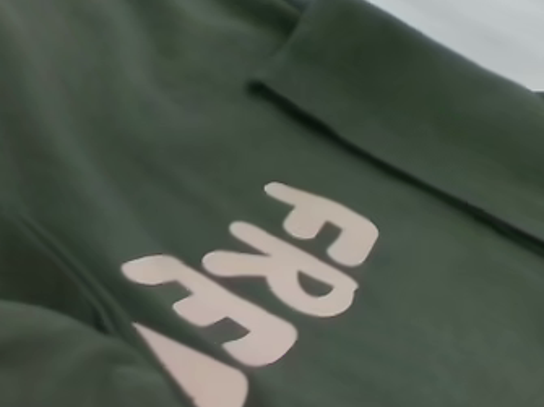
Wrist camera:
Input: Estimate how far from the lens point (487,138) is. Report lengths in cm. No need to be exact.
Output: 43
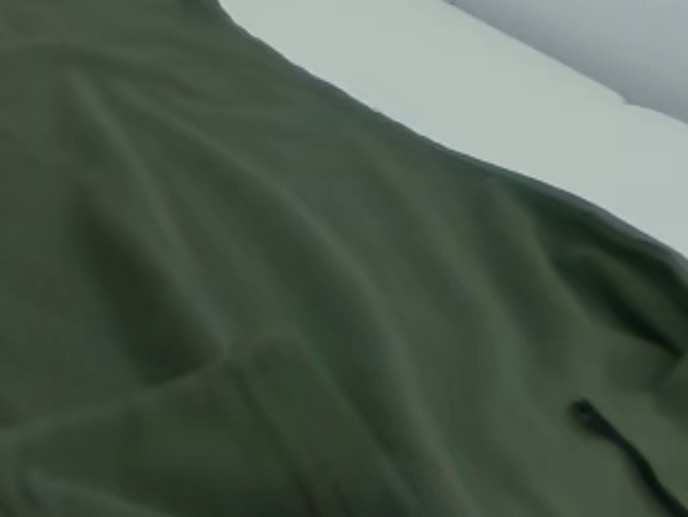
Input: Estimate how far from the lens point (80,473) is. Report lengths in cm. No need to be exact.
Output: 28
